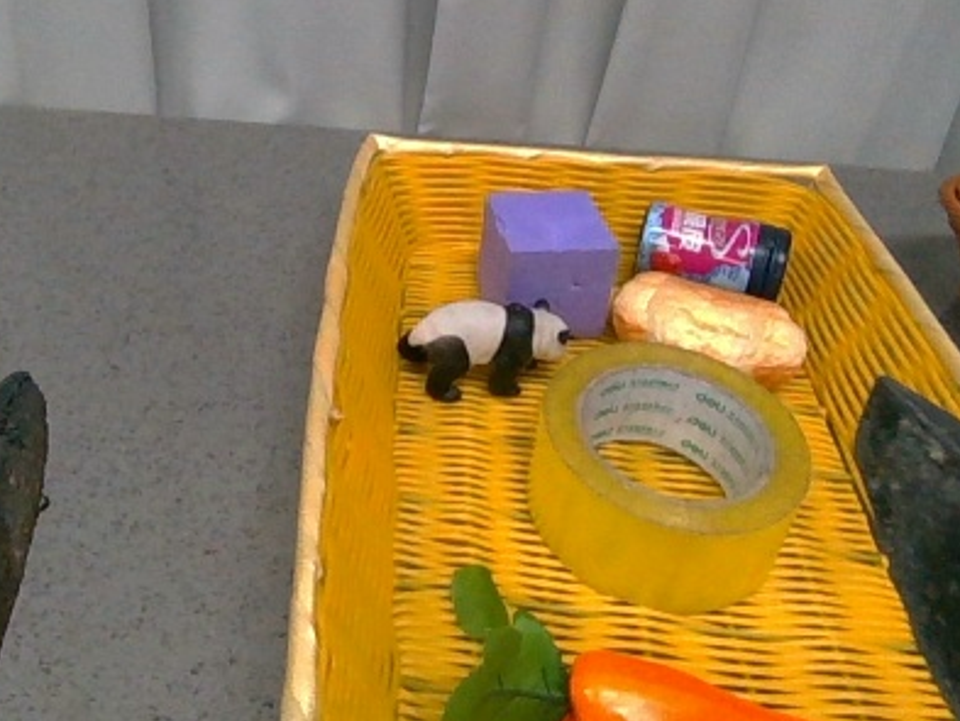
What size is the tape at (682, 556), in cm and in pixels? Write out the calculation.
Real span ≈ 10.1 cm
Opposite edges: (535, 442), (792, 512)
Span in the image = sqrt((792 - 535)^2 + (512 - 442)^2) = 266 px
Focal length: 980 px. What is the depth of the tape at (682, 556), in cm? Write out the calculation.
Depth = focal length * real span / span in the image = 980 * 10.1 / 266 = 37.2 cm
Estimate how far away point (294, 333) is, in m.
0.533
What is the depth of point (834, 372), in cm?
50.3
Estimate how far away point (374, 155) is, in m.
0.580
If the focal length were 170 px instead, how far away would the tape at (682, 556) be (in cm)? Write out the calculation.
Depth = focal length * real span / span in the image = 170 * 10.1 / 266 = 6.5 cm
